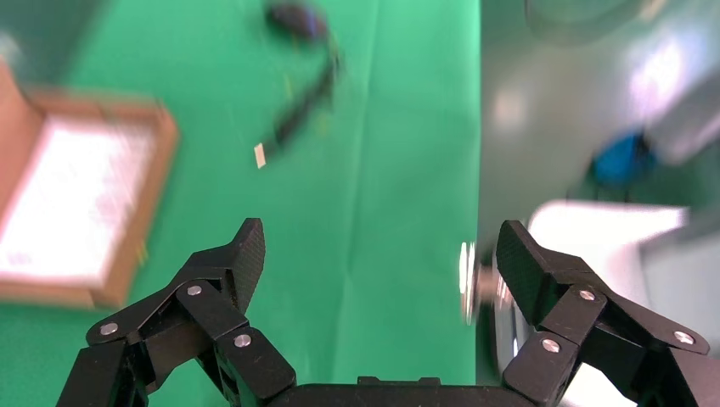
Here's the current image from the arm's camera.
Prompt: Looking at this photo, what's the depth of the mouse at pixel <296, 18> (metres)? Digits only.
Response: 0.621

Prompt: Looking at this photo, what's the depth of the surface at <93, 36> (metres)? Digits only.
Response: 0.596

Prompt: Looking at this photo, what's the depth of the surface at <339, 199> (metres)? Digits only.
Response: 0.485

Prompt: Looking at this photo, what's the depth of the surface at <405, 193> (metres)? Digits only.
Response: 0.493

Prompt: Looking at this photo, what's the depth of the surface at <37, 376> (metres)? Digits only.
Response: 0.384

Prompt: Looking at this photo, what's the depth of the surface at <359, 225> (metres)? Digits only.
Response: 0.471

